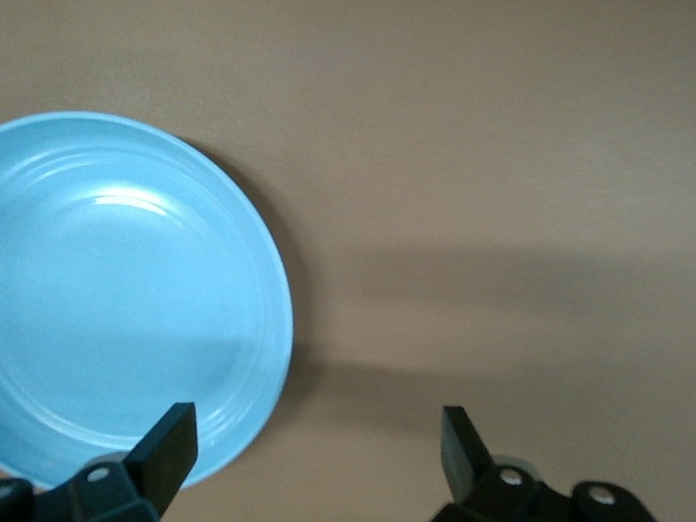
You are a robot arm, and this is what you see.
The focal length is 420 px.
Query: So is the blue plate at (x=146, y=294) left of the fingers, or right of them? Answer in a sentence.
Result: The side of the gripper that the blue plate at (x=146, y=294) is on is the left.
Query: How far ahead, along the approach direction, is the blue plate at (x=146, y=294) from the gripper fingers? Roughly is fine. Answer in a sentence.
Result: For the fingertips to be even with the blue plate at (x=146, y=294), the arm must advance 7 cm.
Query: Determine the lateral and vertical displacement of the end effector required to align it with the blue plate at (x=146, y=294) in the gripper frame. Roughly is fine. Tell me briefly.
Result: Go 10 cm to the left and 4 cm up.
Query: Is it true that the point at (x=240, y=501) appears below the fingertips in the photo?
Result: Yes.
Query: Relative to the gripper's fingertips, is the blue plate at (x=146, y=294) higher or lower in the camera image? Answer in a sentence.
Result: In the camera image, the blue plate at (x=146, y=294) appears higher than the gripper's fingertips.
